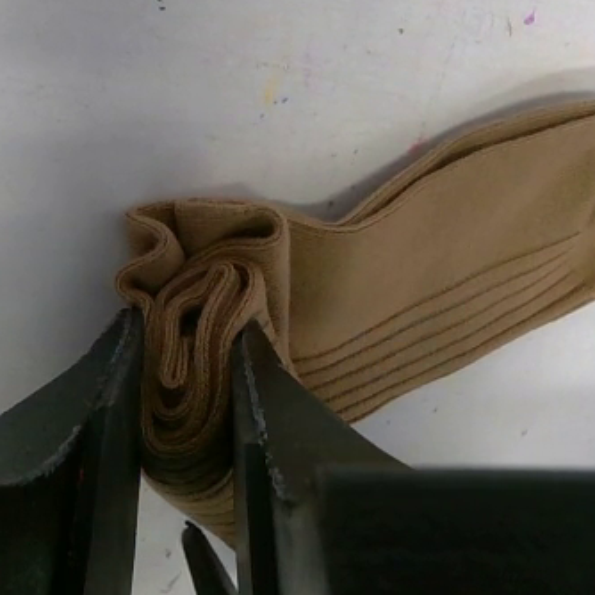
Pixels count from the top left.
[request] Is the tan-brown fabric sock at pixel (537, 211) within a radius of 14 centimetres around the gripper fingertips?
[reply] yes
